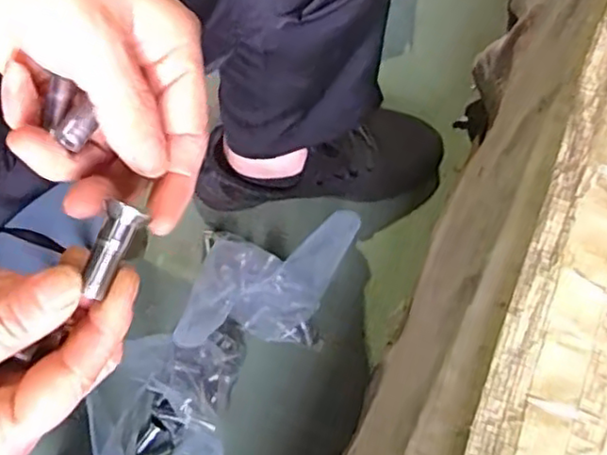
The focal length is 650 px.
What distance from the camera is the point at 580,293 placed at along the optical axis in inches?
13.43

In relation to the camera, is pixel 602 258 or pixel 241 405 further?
pixel 241 405

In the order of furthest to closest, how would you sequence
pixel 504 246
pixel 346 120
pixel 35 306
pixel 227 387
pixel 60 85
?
pixel 227 387 → pixel 346 120 → pixel 504 246 → pixel 60 85 → pixel 35 306

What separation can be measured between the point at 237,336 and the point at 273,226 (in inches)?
4.56

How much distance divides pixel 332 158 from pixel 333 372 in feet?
0.726

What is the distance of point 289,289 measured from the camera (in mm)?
626

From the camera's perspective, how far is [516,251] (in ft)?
1.210

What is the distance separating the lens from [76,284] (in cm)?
21.6

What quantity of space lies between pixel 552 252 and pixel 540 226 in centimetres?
1.5

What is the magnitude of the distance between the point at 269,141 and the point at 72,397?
322 mm

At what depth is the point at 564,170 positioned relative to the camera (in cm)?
35.6

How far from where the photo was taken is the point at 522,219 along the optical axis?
0.372 m

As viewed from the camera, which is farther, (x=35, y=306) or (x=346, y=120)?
(x=346, y=120)

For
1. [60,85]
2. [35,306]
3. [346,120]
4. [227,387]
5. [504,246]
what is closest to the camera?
[35,306]

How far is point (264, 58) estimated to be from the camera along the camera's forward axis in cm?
39.3

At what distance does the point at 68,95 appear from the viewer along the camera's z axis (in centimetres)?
23.7

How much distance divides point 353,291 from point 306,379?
10.0 centimetres

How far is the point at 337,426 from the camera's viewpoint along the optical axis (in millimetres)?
645

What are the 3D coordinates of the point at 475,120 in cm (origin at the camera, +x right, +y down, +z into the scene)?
(17.9, -11.3, 68.5)

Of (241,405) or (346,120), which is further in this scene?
(241,405)

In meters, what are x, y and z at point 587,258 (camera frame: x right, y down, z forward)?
(0.147, 0.016, 0.344)

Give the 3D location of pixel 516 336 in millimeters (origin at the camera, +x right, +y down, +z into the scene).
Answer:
(109, 56, 338)

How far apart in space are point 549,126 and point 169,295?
392 mm
